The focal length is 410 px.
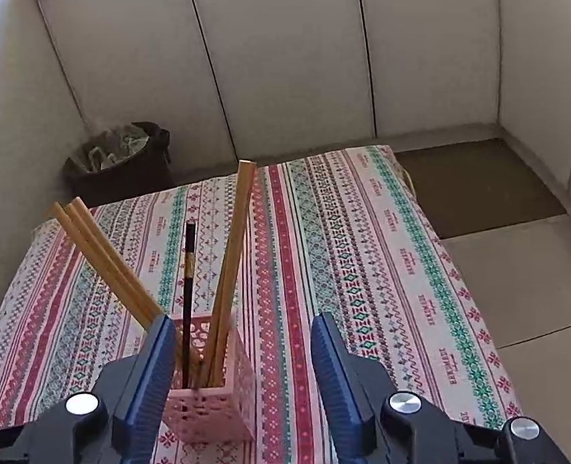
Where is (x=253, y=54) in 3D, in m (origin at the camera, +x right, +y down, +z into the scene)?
(-0.073, -0.447, 0.965)

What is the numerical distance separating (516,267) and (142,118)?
1.017 meters

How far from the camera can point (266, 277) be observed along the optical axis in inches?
18.85

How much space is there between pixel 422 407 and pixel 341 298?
371 millimetres

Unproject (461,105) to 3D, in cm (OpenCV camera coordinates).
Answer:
(52.3, -36.5, 108.8)

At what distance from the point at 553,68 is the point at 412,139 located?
489mm

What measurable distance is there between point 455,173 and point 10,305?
1097 mm

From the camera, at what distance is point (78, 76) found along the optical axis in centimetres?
95.2

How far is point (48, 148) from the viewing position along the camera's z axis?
85.2cm

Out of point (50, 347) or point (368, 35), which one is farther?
point (368, 35)

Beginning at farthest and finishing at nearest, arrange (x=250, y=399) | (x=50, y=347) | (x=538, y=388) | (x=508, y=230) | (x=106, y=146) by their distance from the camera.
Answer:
(x=106, y=146) > (x=508, y=230) > (x=538, y=388) > (x=50, y=347) > (x=250, y=399)

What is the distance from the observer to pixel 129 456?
0.206 feet

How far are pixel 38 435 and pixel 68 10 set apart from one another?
1.104 metres

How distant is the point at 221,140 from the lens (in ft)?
3.657

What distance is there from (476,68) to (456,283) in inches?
33.78

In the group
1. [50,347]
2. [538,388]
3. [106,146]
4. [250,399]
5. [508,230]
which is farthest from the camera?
[106,146]

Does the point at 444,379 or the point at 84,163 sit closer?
the point at 444,379

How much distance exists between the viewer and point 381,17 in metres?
0.920

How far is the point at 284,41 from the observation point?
950mm

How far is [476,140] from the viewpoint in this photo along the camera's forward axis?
3.835 feet

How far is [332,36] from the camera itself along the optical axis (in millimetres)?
949

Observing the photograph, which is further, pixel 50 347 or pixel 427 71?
pixel 427 71

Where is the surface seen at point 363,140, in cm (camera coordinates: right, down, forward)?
(22.6, -26.1, 115.0)
